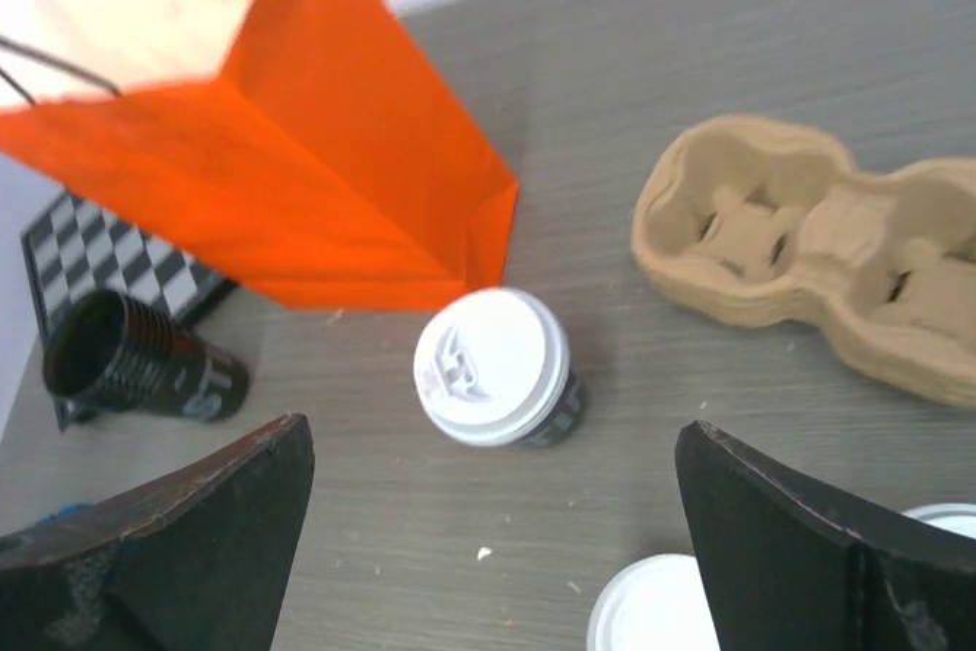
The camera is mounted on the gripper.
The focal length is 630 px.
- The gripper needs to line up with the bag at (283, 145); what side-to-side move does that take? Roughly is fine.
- Left by 10 centimeters.
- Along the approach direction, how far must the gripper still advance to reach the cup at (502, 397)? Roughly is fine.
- 12 centimeters.
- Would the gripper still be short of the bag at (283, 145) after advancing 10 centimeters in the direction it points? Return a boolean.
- True
